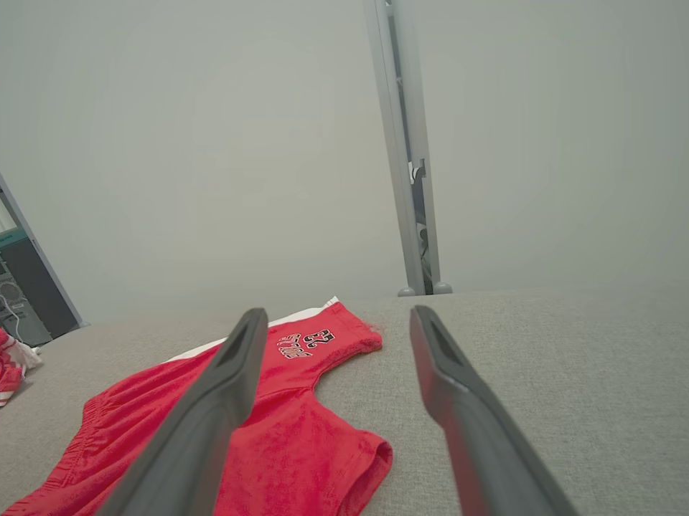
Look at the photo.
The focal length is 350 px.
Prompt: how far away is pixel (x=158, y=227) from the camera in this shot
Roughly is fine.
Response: 0.82 m

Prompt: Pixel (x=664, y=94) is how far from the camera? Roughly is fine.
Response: 0.55 m

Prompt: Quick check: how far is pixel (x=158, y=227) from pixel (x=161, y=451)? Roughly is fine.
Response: 0.86 m

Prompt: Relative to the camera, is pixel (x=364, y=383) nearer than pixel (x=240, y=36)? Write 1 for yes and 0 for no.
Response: 1

